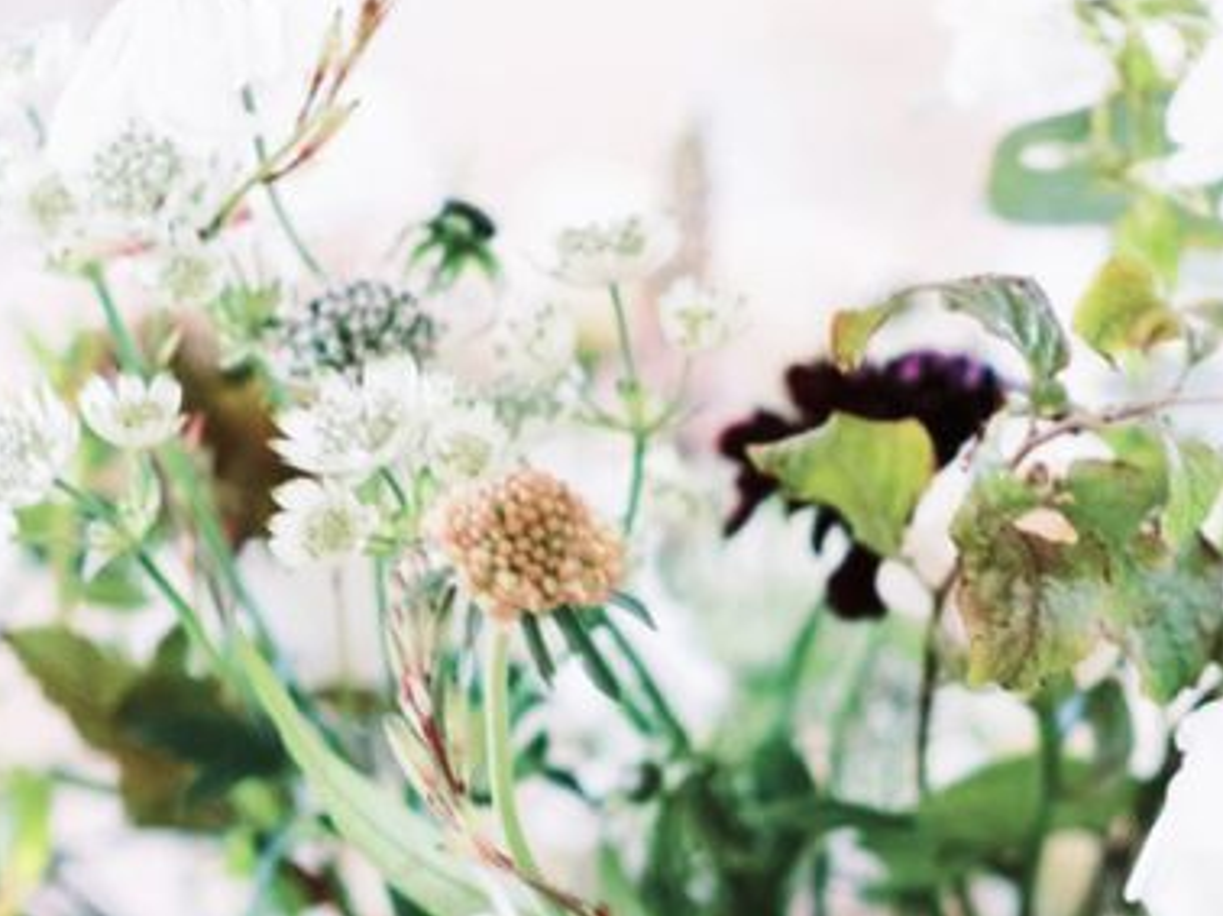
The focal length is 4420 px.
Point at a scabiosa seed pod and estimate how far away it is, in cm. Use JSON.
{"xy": [528, 545], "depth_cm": 72.6}
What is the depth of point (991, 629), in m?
0.74
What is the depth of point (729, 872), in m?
0.88
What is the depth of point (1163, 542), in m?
0.76
